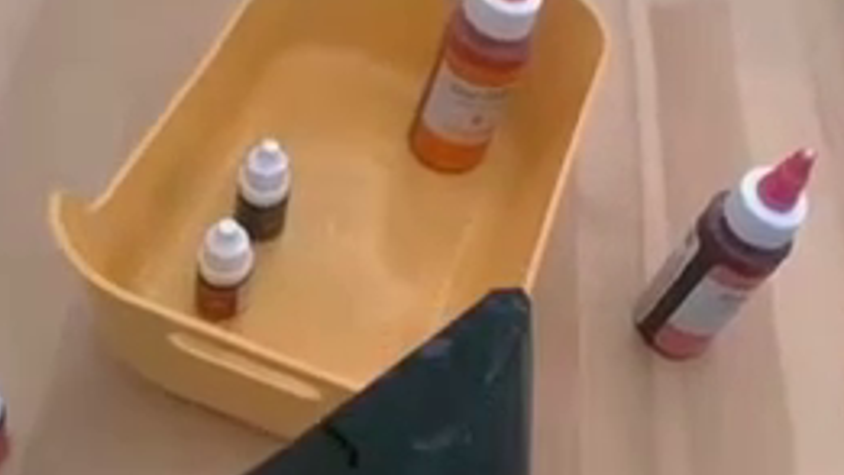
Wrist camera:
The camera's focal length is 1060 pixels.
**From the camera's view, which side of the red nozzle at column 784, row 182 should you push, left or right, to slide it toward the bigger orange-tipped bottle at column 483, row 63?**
right

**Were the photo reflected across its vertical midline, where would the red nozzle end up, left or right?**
left

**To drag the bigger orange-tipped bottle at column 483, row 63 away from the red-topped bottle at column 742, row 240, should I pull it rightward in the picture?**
no

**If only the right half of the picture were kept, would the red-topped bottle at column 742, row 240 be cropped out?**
no

